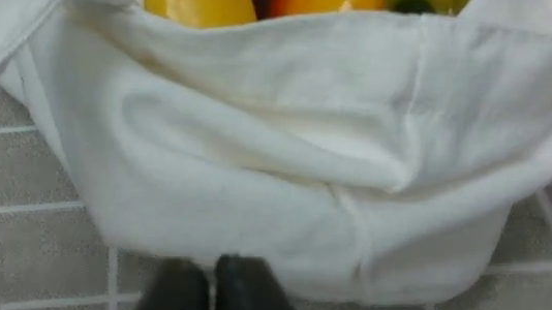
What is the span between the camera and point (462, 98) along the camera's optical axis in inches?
9.36

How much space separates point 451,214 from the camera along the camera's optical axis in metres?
0.248

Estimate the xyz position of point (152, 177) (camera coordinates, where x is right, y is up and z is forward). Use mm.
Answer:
(-30, -5, 225)

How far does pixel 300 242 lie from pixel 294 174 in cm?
1.7

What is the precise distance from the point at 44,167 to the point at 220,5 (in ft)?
0.322

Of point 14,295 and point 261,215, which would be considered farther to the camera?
point 14,295

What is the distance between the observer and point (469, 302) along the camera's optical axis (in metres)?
0.285

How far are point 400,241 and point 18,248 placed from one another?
12.4 cm

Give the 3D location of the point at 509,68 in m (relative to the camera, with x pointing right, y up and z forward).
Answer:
(0.058, 0.022, 0.240)

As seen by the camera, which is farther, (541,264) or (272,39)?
(541,264)

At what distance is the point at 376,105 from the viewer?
0.231m

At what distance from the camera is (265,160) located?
0.232 meters

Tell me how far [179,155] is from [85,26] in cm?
3.9

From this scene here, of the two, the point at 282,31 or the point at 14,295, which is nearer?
the point at 282,31

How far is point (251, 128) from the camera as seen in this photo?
22.9 cm

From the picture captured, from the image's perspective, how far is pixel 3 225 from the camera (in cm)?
30.0

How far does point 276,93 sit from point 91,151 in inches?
1.90

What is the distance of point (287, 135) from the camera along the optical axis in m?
0.232

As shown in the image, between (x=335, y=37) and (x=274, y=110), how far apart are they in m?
0.024

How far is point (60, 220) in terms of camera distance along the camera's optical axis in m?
0.301

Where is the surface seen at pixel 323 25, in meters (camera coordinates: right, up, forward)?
(0.011, 0.031, 0.225)
